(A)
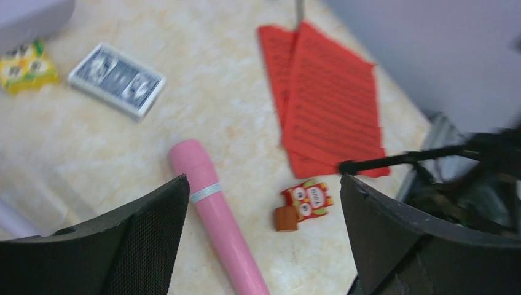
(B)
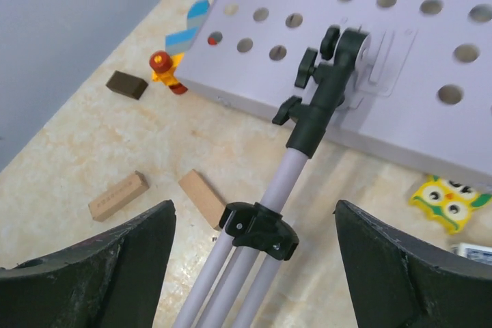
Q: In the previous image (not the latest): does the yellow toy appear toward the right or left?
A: Left.
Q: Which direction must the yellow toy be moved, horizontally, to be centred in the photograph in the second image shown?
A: Left.
